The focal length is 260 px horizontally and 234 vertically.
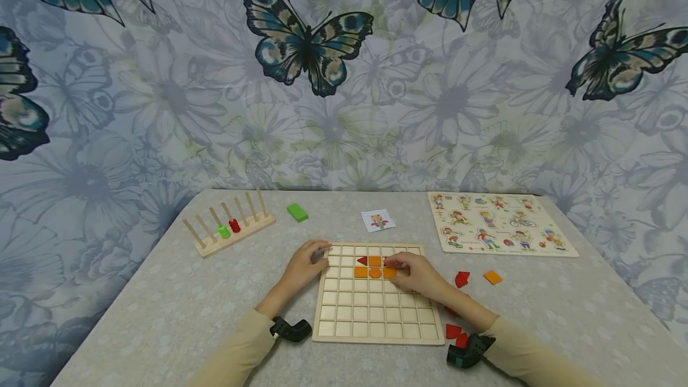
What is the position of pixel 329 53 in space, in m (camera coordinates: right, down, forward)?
(-0.041, -0.289, 0.484)

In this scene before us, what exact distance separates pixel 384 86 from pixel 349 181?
0.964 feet

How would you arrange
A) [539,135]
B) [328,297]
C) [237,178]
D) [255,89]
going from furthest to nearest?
[237,178] > [539,135] > [255,89] > [328,297]

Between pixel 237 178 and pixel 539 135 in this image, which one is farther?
pixel 237 178

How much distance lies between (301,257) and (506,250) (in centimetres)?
44.3

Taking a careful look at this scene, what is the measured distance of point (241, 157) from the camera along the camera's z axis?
0.659 metres

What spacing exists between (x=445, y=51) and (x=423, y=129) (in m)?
0.174

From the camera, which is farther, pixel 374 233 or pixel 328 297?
pixel 374 233

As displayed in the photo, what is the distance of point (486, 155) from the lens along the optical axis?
0.650 metres

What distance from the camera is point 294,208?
0.657 m

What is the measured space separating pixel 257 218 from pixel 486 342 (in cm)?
52.8

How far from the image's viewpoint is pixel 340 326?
0.446m

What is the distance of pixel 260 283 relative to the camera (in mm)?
512

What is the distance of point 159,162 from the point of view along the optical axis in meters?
0.614

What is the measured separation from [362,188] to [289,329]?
0.435m

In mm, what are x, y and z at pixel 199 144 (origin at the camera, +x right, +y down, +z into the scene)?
(-373, -130, 631)

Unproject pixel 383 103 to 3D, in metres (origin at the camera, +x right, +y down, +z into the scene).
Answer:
(0.070, -0.216, 0.564)

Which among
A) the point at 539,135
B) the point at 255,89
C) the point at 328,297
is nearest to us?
the point at 328,297

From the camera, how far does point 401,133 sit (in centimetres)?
61.4

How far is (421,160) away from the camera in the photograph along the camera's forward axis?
658 millimetres

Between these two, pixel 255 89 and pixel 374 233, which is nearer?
pixel 255 89

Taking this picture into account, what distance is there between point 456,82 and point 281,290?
0.561 meters

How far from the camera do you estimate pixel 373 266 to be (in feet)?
1.767
